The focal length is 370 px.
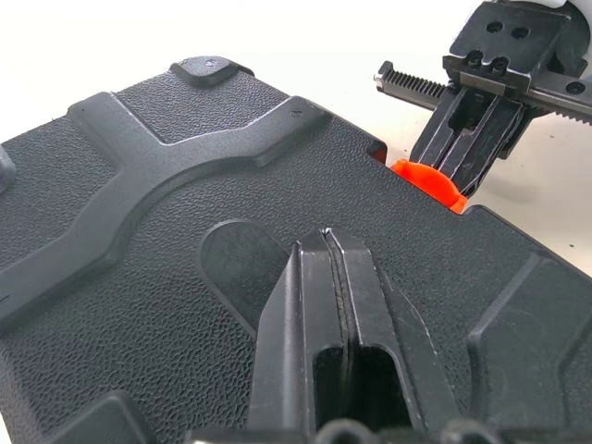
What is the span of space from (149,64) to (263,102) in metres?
0.153

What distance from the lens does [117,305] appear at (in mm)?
102

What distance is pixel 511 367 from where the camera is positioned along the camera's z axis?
9.6cm

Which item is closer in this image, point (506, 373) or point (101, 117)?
point (506, 373)

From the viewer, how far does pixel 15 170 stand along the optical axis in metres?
0.136

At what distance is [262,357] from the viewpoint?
2.35 inches

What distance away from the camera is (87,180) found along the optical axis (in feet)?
0.438

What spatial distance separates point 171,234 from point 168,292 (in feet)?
0.070

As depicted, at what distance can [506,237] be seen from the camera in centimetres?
11.7

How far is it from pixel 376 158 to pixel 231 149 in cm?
5.5

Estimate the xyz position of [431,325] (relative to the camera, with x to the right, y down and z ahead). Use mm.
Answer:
(38, 29, 102)

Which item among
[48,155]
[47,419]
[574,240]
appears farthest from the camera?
[574,240]

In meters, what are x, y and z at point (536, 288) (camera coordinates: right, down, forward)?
(0.072, 0.019, 0.108)

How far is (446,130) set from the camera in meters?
0.146

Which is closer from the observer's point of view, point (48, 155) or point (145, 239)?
point (145, 239)

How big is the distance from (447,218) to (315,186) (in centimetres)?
4.5

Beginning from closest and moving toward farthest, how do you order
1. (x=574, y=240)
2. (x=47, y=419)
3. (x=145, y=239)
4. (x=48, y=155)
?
1. (x=47, y=419)
2. (x=145, y=239)
3. (x=48, y=155)
4. (x=574, y=240)

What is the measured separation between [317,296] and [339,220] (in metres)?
0.058

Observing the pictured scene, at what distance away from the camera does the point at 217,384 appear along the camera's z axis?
0.091 meters

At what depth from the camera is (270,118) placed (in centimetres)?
14.7

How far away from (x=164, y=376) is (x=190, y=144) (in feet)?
0.274

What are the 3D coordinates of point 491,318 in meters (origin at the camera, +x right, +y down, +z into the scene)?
(0.056, 0.027, 0.103)
